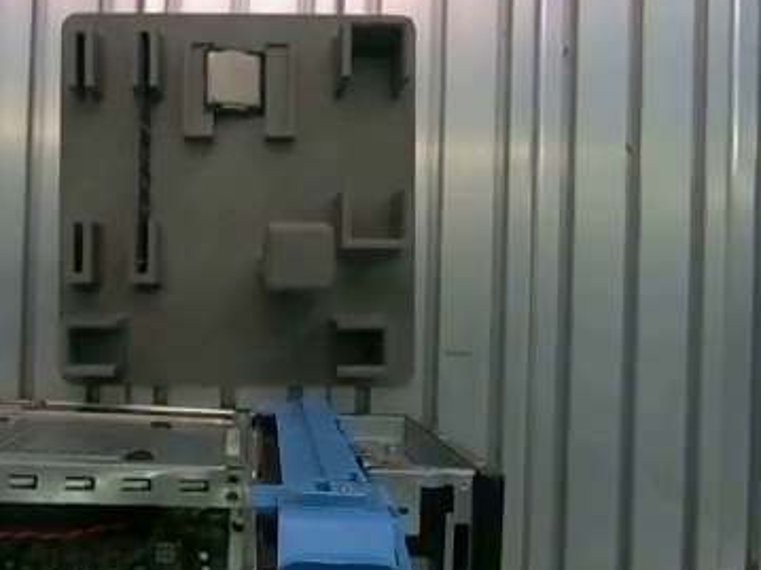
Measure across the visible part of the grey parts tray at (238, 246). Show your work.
True size ≈ 21.4 cm
Opposite edges: (237, 18), (237, 384)
Apparent size = 384 − 18 = 366 px
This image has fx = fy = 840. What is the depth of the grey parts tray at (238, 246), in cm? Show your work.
Distance = focal length × true size / apparent size = 840 × 21.4 / 366 = 49.1 cm
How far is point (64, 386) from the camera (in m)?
0.50
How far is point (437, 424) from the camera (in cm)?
50.1
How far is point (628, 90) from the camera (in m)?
0.50
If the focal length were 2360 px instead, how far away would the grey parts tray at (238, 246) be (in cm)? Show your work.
Distance = focal length × true size / apparent size = 2360 × 21.4 / 366 = 138.0 cm
